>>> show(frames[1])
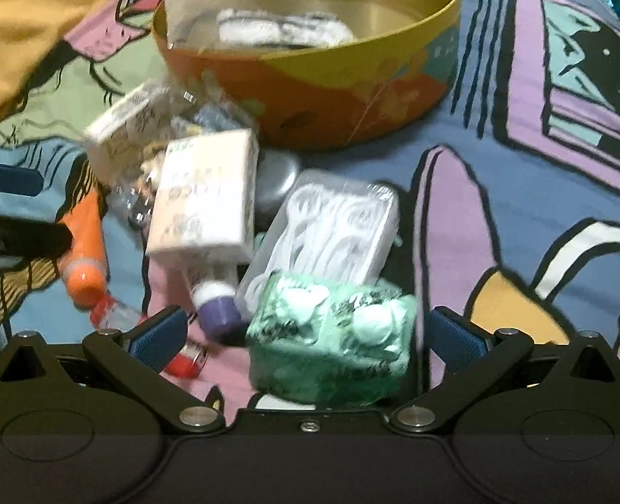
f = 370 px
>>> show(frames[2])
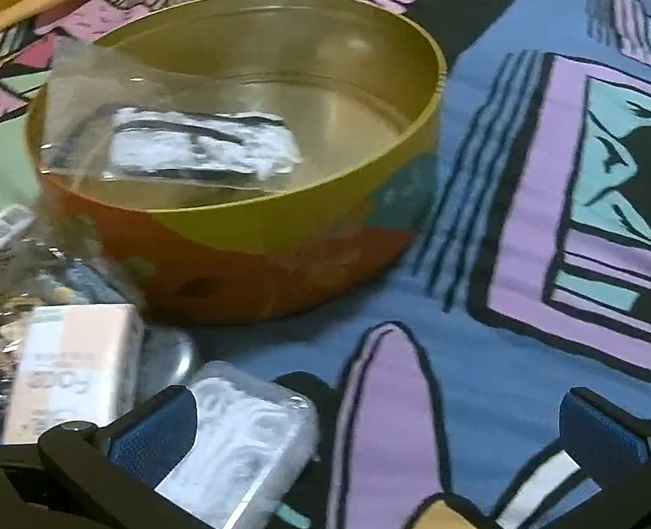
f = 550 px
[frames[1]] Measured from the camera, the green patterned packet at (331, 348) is 5.9 inches away.
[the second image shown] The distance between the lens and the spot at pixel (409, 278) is 12.9 inches.
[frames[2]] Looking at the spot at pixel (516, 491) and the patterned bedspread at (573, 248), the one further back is the patterned bedspread at (573, 248).
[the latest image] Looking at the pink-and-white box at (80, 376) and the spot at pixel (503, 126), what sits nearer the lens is the pink-and-white box at (80, 376).
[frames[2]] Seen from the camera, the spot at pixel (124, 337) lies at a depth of 9.6 inches.
